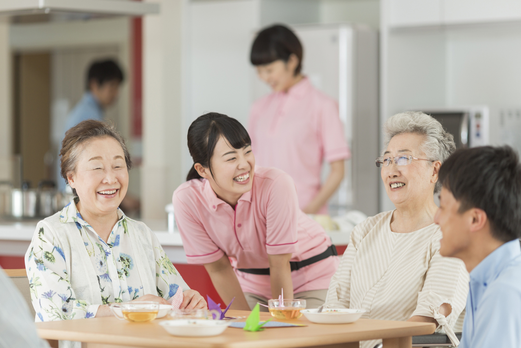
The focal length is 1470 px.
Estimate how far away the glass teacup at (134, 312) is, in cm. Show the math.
Edge pixels: (110, 308), (159, 308)
True size ≈ 12.2 cm
Size in the image = 159 - 110 = 49 px
Distance from the camera = focal length · true size / size in the image = 1470 · 12.2 / 49 = 366.0 cm
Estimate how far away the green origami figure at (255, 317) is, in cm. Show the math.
Edge pixels: (260, 303), (243, 328)
True size ≈ 7.3 cm
Size in the image = √((260 - 243)² + (328 - 303)²) = 30 px
Distance from the camera = focal length · true size / size in the image = 1470 · 7.3 / 30 = 357.7 cm
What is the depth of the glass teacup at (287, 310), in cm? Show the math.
Edge pixels: (268, 308), (305, 308)
True size ≈ 9.6 cm
Size in the image = 305 - 268 = 37 px
Distance from the camera = focal length · true size / size in the image = 1470 · 9.6 / 37 = 381.4 cm
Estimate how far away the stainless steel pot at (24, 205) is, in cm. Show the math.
Edge pixels: (25, 189), (25, 217)
True size ≈ 12.3 cm
Size in the image = 217 - 189 = 28 px
Distance from the camera = focal length · true size / size in the image = 1470 · 12.3 / 28 = 645.8 cm
